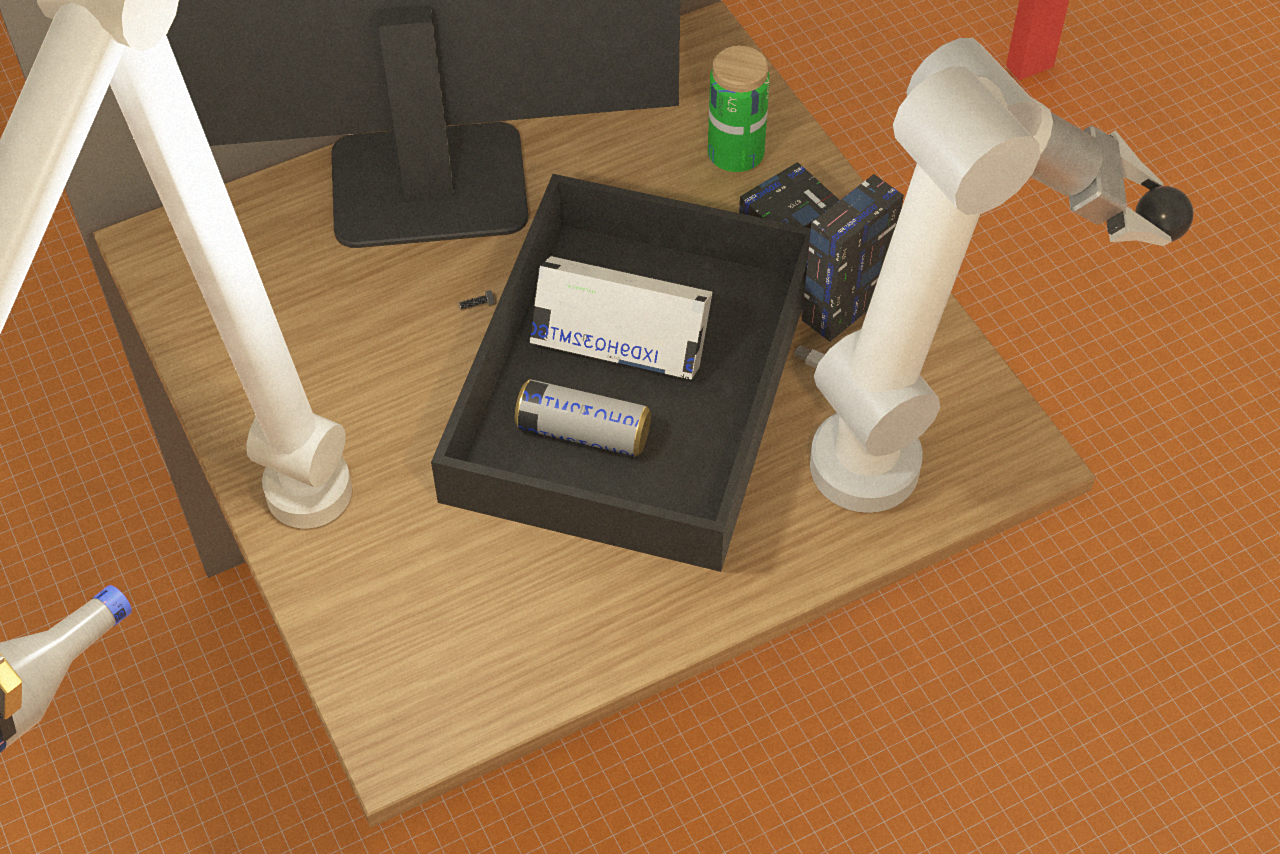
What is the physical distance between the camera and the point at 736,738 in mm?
2717

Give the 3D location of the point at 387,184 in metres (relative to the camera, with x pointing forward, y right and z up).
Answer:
(2.238, -0.289, 0.278)

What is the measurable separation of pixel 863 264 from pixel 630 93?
13.06 inches

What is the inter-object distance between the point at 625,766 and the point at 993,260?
1.085m

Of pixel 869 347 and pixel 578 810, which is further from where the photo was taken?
pixel 578 810

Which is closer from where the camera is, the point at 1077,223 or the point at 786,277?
the point at 786,277

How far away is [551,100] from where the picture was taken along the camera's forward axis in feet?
7.063

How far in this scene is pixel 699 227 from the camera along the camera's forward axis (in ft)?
7.042

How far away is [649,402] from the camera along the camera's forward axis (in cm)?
206.8

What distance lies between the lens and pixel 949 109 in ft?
5.340

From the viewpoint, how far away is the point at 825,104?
3415mm

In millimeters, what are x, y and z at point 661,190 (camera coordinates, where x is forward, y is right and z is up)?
(2244, 25, 272)

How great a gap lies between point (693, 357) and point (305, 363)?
1.378 feet

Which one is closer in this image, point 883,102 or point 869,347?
point 869,347

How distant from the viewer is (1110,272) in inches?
125.73

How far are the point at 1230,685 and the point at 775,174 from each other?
1069 mm

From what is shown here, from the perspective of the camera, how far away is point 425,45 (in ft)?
6.660
